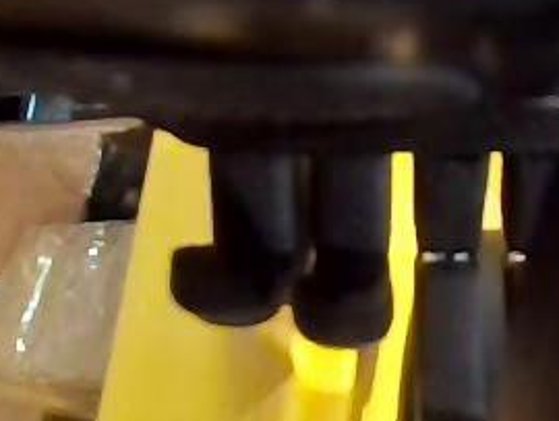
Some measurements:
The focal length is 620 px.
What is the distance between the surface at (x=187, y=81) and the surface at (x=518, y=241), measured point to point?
The direct distance between the surface at (x=187, y=81) and the surface at (x=518, y=241) works out to 6.3 cm.
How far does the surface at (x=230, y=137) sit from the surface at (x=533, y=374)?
A straight line from the surface at (x=533, y=374) to the surface at (x=230, y=137) would be 4.7 cm long.
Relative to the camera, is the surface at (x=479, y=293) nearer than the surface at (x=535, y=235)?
No.
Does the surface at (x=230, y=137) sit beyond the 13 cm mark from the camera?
No.
